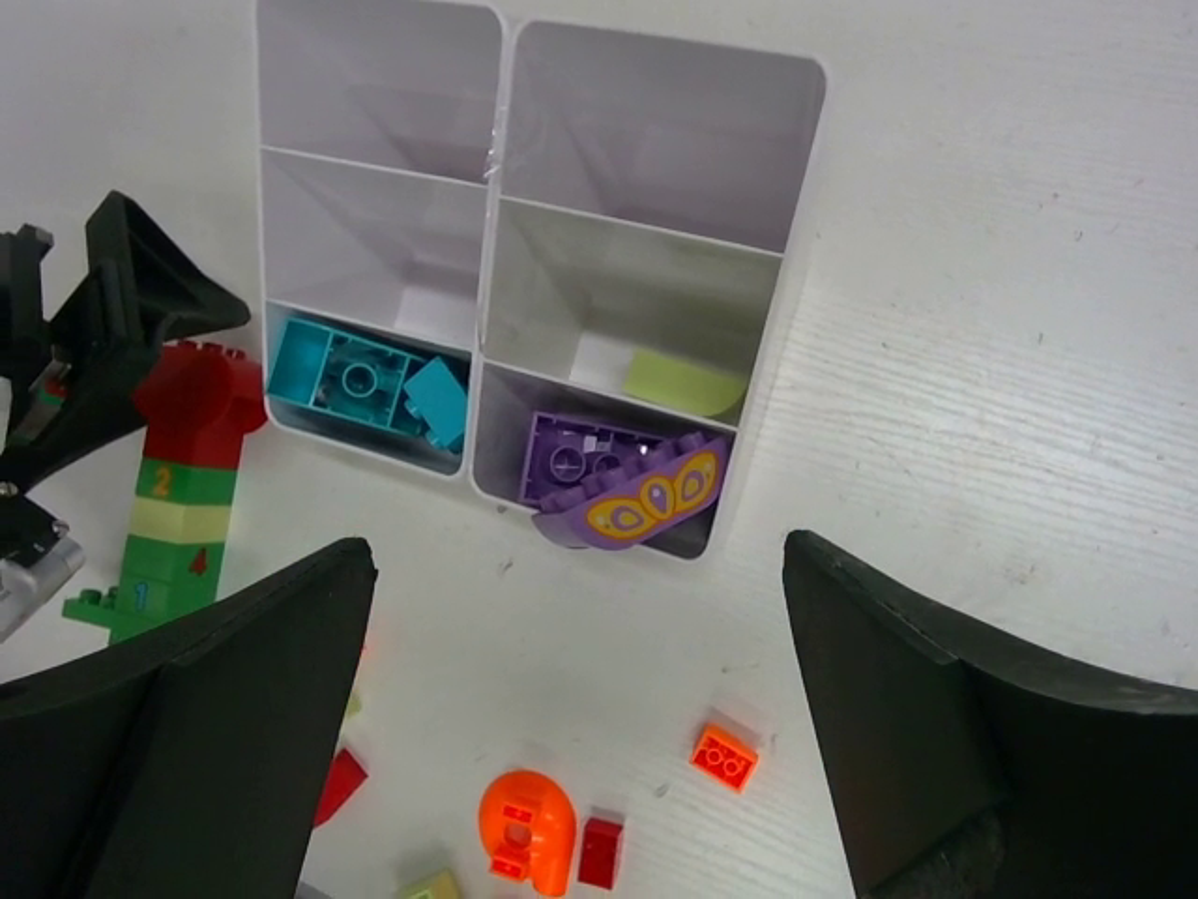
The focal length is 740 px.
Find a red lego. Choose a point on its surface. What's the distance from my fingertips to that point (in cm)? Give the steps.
Where the fingertips would meet: pixel (576, 550), depth ≈ 14.9 cm
Red lego: pixel (721, 757), depth ≈ 30.3 cm
Forward = object depth - fingertip depth = 30.3 - 14.9 = 15.4 cm
Right of the fingertips ≈ 5.4 cm
Down from the fingertips ≈ 10.5 cm
Straight-line distance = sqrt(forward^2 + right^2 + down^2) = sqrt(15.4^2 + 5.4^2 + 10.5^2) = 19.4 cm
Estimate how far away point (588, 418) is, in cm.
27.9
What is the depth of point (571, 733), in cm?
33.3
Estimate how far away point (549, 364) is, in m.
0.315
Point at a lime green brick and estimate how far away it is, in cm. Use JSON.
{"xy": [173, 482], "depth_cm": 35.9}
